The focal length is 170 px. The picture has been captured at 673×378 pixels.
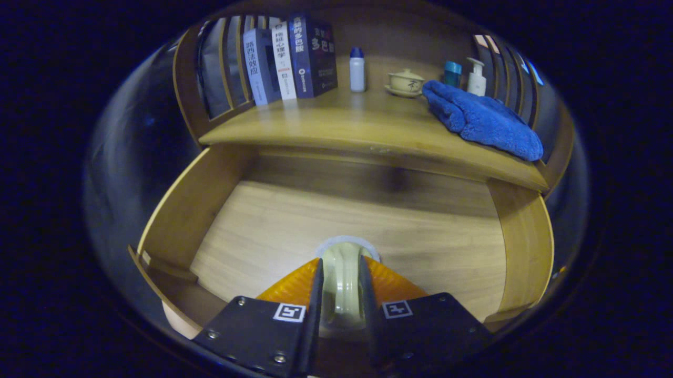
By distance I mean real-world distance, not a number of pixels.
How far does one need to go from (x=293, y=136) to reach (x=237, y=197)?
199 millimetres

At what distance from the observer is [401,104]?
0.812ft

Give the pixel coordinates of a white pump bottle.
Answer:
(477,77)

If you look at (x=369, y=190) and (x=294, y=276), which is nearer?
(x=294, y=276)

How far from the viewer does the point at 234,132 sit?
0.628ft

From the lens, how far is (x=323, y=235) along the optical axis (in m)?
0.223

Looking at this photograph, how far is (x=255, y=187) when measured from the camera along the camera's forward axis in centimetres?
29.2

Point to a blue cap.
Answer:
(357, 52)

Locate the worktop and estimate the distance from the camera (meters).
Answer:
(336, 126), 0.171 meters

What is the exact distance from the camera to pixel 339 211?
0.249m

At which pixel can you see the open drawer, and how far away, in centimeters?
(194, 210), 19.4 centimeters

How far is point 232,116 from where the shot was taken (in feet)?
0.813

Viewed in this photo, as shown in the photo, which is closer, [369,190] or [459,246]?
[459,246]

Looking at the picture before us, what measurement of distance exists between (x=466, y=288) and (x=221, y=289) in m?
0.331

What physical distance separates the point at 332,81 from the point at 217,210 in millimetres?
418

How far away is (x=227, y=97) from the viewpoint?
0.223 metres

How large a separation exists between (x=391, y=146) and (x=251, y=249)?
0.229m

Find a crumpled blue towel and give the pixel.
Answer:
(481,119)

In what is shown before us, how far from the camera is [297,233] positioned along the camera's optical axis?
227 mm

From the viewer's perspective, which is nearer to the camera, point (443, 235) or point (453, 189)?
point (443, 235)

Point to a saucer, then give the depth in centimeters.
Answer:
[405,94], 27.6 centimeters

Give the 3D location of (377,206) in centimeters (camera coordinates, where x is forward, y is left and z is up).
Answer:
(25.1, -5.4, -1.8)

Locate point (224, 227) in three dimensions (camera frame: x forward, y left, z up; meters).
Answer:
(0.233, 0.193, -0.060)
